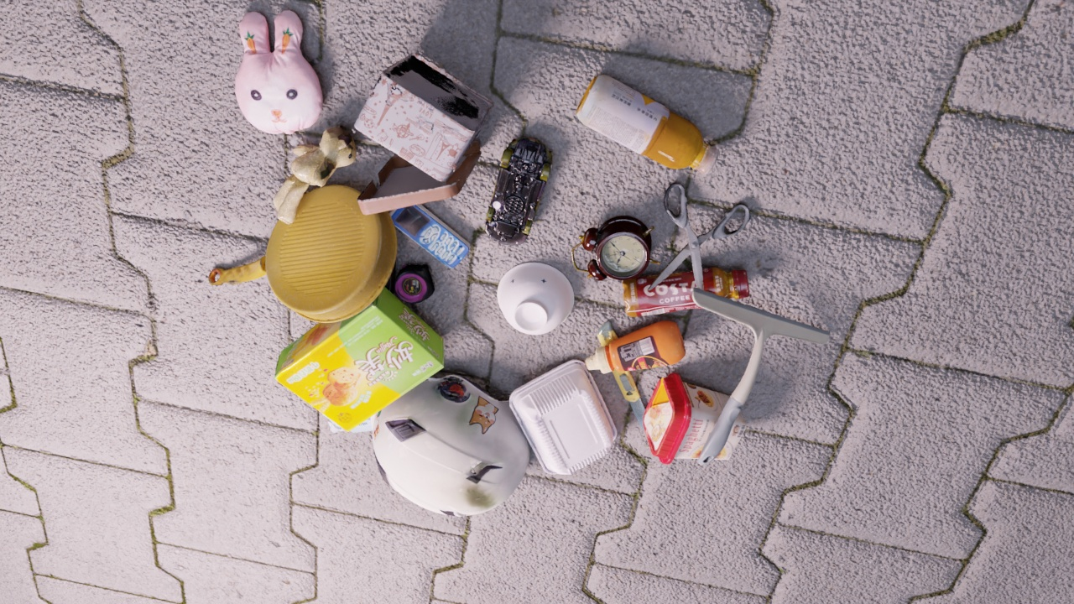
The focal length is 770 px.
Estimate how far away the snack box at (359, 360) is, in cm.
117.8
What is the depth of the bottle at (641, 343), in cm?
115.6
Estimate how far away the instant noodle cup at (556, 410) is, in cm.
121.4
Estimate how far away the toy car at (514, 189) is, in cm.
107.2
